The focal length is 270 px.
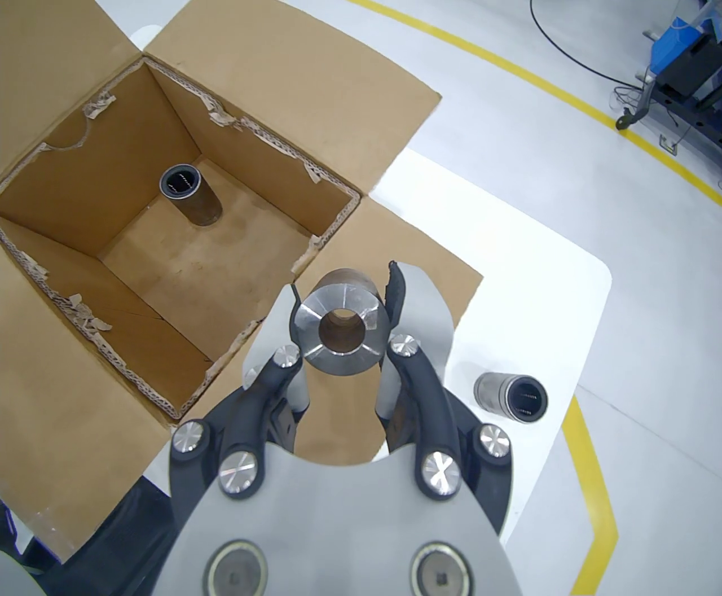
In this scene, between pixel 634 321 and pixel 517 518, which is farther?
pixel 634 321

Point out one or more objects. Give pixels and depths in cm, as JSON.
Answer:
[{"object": "box", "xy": [73, 362], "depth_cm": 18.7}, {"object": "cylinder", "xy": [368, 317], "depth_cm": 10.6}]

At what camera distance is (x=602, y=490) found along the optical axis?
2.782 ft

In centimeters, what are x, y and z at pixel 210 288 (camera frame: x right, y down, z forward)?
(-19.2, 0.0, 36.1)

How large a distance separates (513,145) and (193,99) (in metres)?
1.479

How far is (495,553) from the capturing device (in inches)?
1.81

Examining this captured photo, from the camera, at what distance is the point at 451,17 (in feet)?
5.057

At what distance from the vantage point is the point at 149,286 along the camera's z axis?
1.168ft

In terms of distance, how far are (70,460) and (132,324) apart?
133mm

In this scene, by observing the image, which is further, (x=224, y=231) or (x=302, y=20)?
(x=224, y=231)

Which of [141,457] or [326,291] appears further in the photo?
[141,457]

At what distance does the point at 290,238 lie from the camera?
15.11 inches

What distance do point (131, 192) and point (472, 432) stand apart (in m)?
0.467

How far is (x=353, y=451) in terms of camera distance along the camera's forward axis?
19.5 centimetres

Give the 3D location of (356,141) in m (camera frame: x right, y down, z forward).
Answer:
(0.003, -0.131, 0.239)

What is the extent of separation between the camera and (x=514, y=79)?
1409mm

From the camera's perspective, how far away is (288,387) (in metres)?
0.087

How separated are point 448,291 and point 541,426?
0.933 ft
